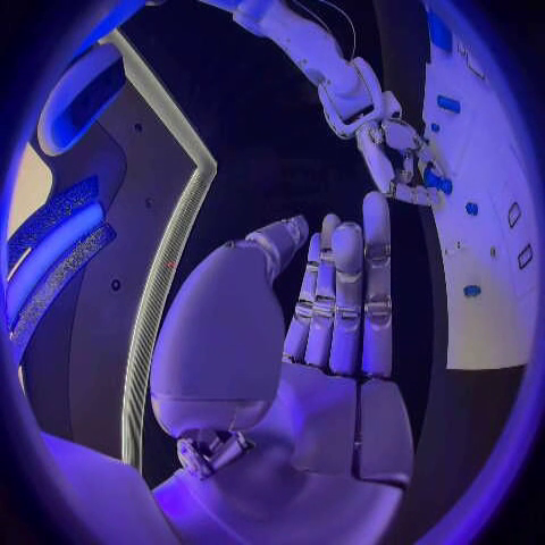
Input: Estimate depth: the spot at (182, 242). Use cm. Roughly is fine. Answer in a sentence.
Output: The camera's distance to the spot at (182, 242) comes out to 140 centimetres.
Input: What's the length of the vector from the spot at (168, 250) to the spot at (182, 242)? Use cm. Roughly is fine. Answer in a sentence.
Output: distance from the spot at (168, 250) to the spot at (182, 242) is roughly 16 centimetres
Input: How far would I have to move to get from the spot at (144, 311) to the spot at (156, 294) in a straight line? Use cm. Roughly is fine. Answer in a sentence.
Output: As the crow flies, the spot at (144, 311) to the spot at (156, 294) is 17 centimetres.
